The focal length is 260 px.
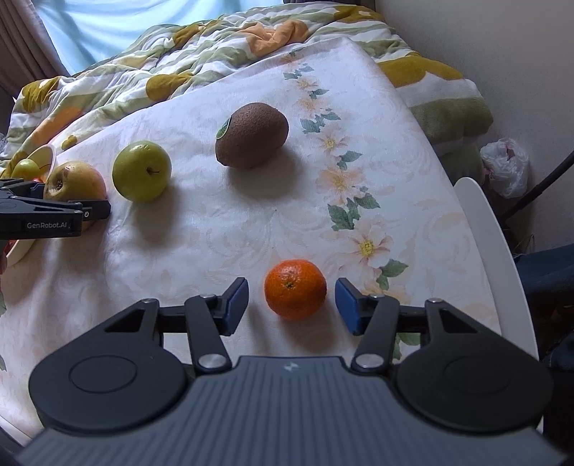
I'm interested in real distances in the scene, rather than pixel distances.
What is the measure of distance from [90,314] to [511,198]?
78.5 cm

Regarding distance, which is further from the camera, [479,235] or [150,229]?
[150,229]

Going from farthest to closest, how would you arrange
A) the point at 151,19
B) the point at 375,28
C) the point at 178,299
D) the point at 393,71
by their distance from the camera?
the point at 151,19 → the point at 375,28 → the point at 393,71 → the point at 178,299

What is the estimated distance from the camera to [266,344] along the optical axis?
150 mm

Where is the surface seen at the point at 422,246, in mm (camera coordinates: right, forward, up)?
(86, 158, -17)

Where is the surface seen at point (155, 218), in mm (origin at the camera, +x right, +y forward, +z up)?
(-111, 203, 2)

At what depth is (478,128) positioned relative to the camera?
37.8 cm

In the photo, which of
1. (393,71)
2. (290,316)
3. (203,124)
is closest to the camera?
(290,316)

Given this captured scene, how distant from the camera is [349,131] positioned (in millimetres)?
217

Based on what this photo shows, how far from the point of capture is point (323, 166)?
0.21 metres

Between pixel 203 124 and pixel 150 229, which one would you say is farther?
pixel 203 124

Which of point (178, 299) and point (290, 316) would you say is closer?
point (290, 316)

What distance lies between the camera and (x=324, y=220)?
0.18 metres

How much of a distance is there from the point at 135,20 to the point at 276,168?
147.3cm

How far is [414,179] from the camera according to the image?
0.589 ft

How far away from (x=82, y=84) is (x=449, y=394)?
1.07 meters

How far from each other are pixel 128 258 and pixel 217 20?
3.457ft

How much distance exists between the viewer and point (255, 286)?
0.554 ft

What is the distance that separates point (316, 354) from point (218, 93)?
0.28m

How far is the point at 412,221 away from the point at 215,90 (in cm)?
26.1

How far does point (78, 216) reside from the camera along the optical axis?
0.15 m

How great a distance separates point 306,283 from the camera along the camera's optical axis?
5.47 inches

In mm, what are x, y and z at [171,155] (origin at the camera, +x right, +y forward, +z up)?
(-115, 237, 63)
